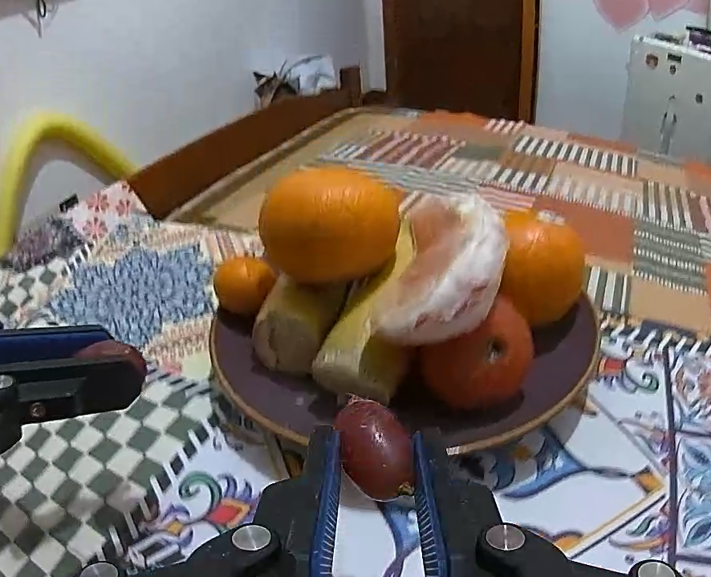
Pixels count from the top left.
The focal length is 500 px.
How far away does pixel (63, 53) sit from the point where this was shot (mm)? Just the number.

1099

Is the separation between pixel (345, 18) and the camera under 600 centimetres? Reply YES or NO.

YES

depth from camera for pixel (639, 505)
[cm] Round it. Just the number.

16

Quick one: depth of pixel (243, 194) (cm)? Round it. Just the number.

92

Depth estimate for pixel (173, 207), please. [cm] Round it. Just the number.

86

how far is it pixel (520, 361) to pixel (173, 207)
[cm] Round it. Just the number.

81

